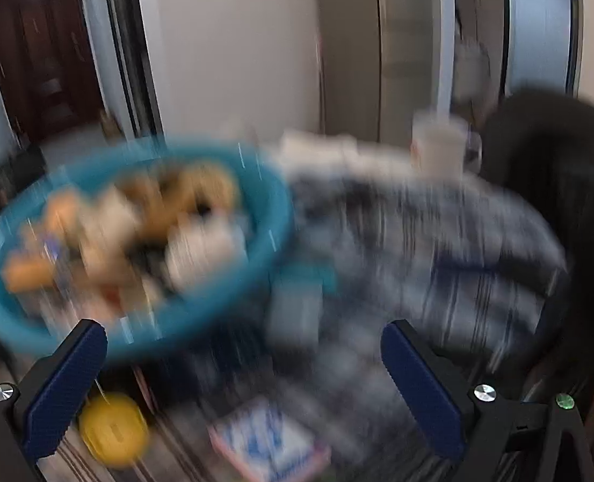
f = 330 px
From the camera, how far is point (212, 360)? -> 0.255 m
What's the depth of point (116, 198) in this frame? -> 0.327 m
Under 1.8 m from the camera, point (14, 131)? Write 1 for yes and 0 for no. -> 0
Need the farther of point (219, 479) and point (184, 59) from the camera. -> Point (184, 59)
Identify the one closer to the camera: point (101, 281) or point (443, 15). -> Point (101, 281)
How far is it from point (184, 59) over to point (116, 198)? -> 1.295 m
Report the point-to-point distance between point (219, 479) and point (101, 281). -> 0.186 m
